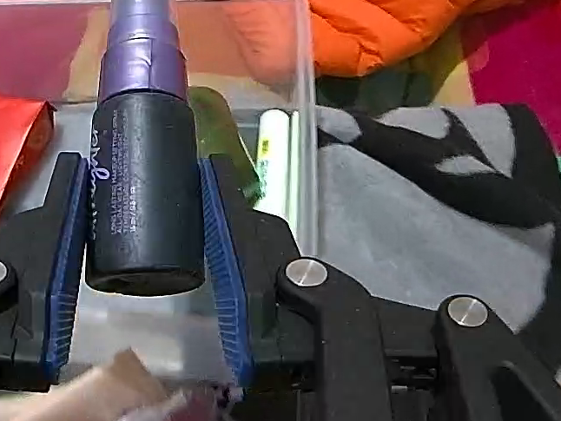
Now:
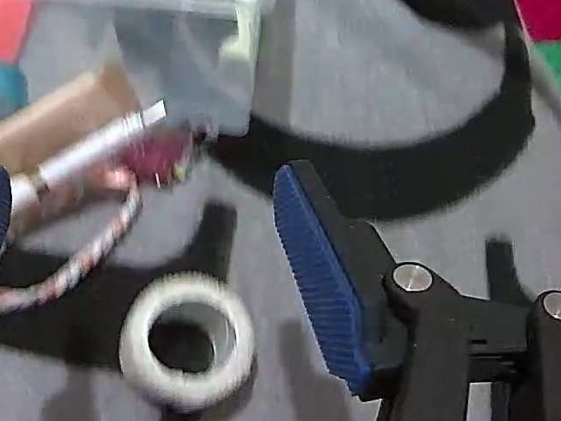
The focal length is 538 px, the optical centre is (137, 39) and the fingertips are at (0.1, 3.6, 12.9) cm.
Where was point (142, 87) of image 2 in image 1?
[156, 354]
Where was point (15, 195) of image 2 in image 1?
out of view
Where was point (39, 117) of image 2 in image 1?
[50, 408]
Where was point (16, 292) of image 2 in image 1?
out of view
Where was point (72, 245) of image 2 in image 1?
out of view
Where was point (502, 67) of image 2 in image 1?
[547, 265]
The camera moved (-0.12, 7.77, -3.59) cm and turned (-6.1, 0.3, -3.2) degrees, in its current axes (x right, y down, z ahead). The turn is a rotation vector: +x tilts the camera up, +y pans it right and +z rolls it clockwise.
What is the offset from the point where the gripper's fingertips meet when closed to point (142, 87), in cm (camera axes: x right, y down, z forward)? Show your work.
In image 1: (156, 354)
Lens distortion: too large to triangulate
Depth by eye ≈ 21.3 cm
Right of the camera = (x − centre x) × depth ÷ focal length = (142 − 137) × 21.3 ÷ 538 = 0.2 cm
Down from the camera = (y − centre y) × depth ÷ focal length = (87 − 39) × 21.3 ÷ 538 = 1.9 cm
Offset = (right, down, depth) − fingertips = (0.2, 1.9, 21.3) − (0.1, 3.6, 12.9) = (0.1, -1.7, 8.4) cm
If I closed now, would that point be between the fingertips? no
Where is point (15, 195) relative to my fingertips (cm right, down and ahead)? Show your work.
In image 1: out of view, so can't triangulate
Depth by eye ≈ 18.5 cm
Right of the camera ≈ -4.4 cm
Down from the camera ≈ 5.6 cm
Offset = (right, down, depth) − fingertips = (-4.4, 5.6, 18.5) − (0.1, 3.6, 12.9) = (-4.5, 2.0, 5.6) cm
If I closed now, would that point be between the fingertips? no
